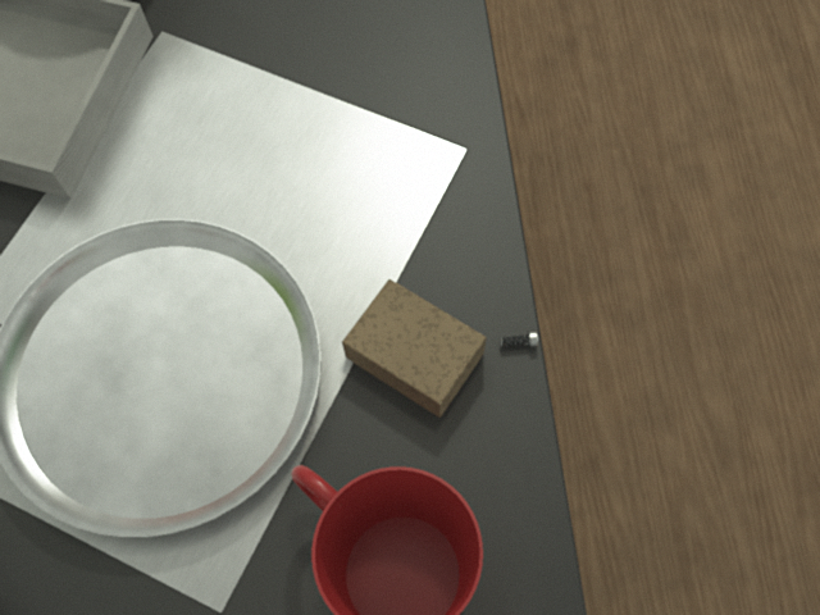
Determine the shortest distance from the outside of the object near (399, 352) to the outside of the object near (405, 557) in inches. 2.7 inches
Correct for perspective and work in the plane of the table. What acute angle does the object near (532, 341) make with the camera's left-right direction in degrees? 5°
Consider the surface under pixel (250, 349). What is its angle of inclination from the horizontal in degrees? 0°
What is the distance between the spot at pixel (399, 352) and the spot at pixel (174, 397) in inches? 6.5 inches
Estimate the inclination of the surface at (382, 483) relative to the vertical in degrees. 5°
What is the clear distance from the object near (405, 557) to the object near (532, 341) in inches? 5.3 inches
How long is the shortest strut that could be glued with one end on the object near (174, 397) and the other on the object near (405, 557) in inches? 1.1 inches
